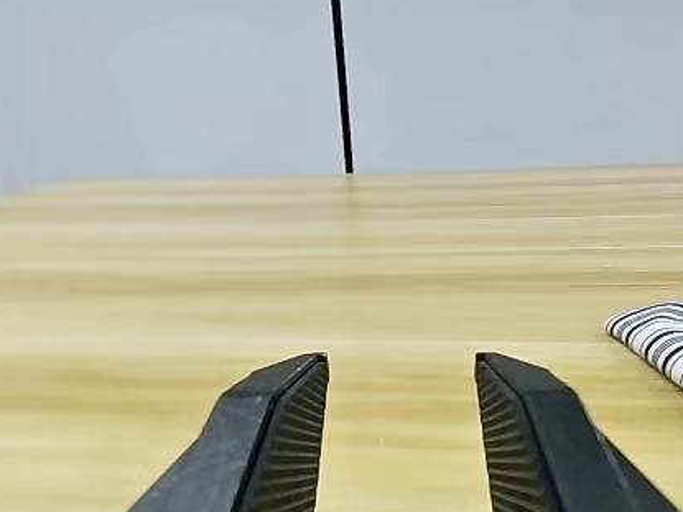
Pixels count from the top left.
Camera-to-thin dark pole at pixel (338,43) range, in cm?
about 103.1 centimetres
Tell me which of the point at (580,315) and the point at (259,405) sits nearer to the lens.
the point at (259,405)
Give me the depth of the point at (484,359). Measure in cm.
about 8.9 centimetres
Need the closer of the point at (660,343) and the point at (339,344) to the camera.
the point at (660,343)
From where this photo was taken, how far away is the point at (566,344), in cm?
about 26.1 centimetres
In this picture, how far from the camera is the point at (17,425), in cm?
about 24.3 centimetres
